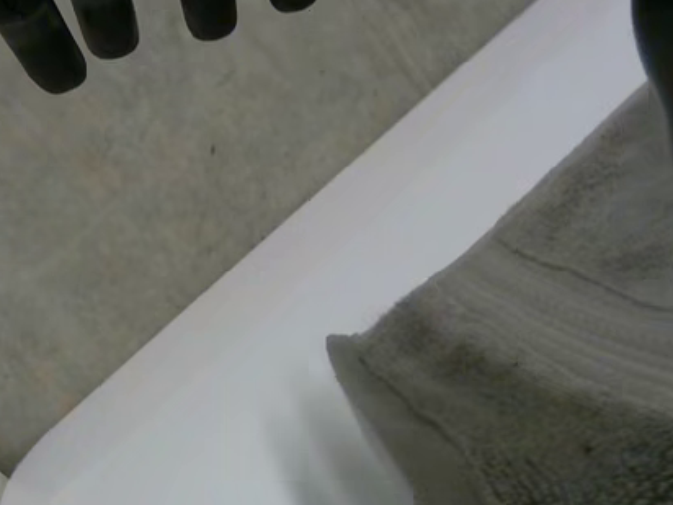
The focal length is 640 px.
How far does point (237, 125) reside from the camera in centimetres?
59.6

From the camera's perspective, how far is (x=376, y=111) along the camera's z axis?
24.49 inches

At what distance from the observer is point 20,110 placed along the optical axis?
0.557m

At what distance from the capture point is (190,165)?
1.934ft

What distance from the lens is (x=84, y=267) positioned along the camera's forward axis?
577 millimetres

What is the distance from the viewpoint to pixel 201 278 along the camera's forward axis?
60.0 cm

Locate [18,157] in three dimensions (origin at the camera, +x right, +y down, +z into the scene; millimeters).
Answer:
(-284, -85, 560)

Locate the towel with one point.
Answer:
(570, 409)

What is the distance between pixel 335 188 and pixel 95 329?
0.256 metres

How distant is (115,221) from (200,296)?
0.105 metres

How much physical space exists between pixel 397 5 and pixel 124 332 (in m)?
0.405

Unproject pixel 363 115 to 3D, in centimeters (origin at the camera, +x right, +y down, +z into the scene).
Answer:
(2.5, -13.2, 62.0)

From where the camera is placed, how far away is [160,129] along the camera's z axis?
58.2cm

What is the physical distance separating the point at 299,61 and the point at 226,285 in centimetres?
22.2

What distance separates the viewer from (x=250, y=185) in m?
0.602
